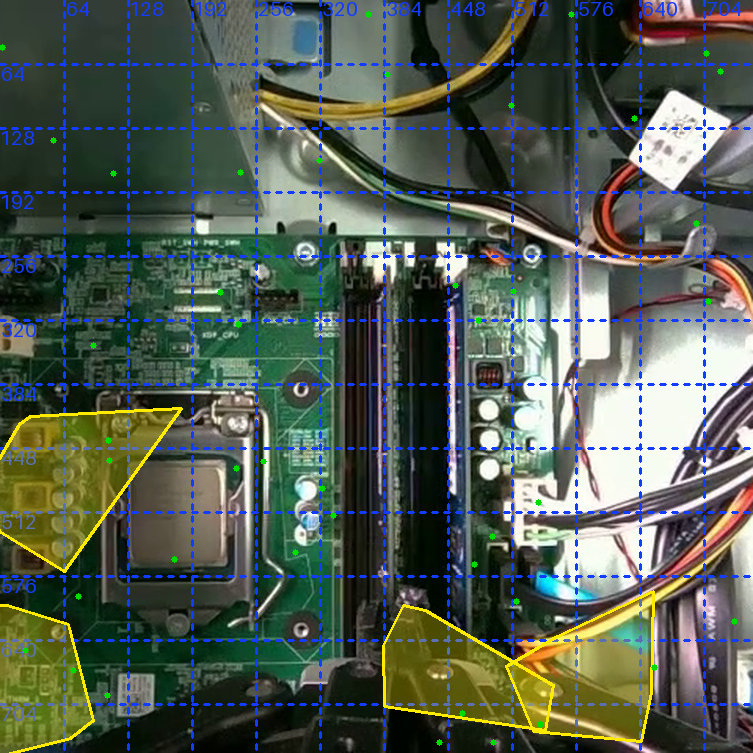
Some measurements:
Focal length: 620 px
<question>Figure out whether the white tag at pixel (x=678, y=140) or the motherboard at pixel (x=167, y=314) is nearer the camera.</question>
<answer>white tag</answer>
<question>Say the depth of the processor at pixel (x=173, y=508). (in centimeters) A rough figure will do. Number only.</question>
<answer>19</answer>
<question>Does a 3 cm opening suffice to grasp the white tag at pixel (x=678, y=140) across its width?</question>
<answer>Yes</answer>
